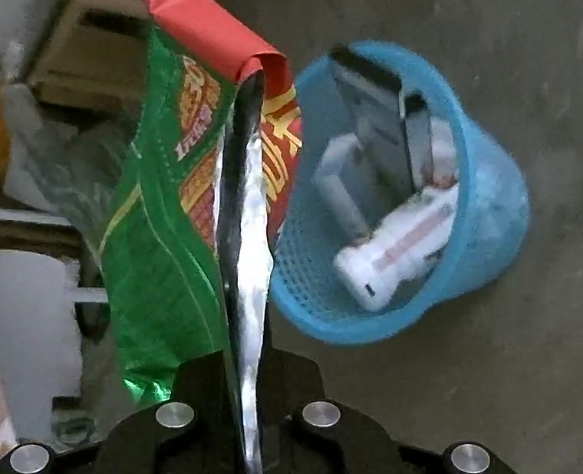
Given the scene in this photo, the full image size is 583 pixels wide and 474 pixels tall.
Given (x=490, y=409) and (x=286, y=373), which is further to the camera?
(x=490, y=409)

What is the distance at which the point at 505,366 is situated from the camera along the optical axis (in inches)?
18.28

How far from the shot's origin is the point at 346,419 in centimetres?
8.1

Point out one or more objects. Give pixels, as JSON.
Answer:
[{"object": "green bag", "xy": [194, 192]}]

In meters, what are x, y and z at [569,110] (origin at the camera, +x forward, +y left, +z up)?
(0.421, -0.296, 0.126)

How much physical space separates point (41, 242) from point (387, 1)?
1656 millimetres

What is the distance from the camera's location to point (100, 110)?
1521 millimetres

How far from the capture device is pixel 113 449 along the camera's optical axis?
71 mm

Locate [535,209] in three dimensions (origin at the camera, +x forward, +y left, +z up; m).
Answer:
(0.452, -0.259, 0.026)

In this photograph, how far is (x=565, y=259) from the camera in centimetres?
42.3

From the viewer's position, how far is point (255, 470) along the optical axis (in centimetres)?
7.0

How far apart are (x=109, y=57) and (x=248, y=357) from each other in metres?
1.684

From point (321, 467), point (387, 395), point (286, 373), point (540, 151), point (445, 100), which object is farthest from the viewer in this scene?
point (387, 395)

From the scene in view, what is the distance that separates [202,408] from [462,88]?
1.755ft

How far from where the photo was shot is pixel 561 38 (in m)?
0.423

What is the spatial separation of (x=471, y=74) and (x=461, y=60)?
26 millimetres

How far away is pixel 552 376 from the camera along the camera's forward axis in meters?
0.420

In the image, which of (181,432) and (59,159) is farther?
(59,159)
